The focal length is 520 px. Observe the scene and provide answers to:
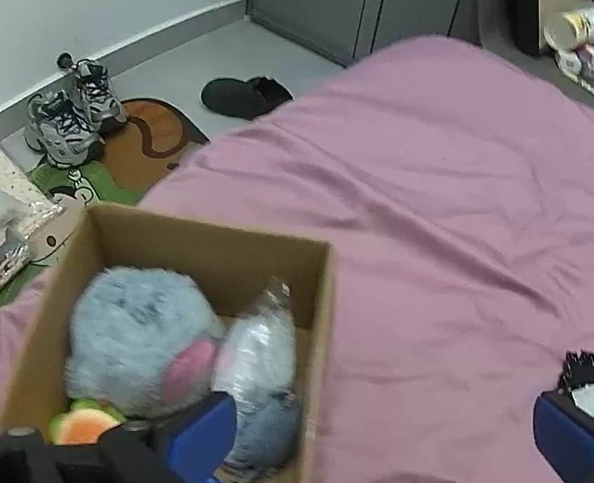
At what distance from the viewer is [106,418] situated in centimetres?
26.7

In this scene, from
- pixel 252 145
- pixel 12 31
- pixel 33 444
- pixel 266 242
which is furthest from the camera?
pixel 12 31

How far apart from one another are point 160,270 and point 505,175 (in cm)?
33.4

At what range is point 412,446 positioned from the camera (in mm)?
305

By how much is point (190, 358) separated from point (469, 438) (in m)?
0.182

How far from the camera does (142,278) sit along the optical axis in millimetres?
297

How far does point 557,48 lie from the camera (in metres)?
0.736

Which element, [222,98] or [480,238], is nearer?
[480,238]

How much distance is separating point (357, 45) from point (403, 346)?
4.053 ft

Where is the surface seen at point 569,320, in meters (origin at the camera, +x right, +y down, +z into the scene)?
(0.212, 0.061, 0.366)

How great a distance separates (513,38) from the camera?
74.2 centimetres

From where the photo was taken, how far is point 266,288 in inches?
12.40

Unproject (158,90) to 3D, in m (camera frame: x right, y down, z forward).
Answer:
(-0.380, -0.400, 1.327)

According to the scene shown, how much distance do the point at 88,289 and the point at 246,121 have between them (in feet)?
3.292

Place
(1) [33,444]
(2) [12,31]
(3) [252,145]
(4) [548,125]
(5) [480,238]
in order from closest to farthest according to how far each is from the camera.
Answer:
(1) [33,444]
(5) [480,238]
(3) [252,145]
(4) [548,125]
(2) [12,31]

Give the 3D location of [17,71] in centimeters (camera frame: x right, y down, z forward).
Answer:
(-72.9, -43.2, 114.8)

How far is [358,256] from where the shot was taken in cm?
40.1

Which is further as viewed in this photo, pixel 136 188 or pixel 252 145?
pixel 136 188

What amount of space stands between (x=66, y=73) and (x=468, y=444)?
4.228 feet

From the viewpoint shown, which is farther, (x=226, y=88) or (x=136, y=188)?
(x=226, y=88)

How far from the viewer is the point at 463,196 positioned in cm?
44.9

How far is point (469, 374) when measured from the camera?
335 millimetres

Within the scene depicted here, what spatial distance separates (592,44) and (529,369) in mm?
662
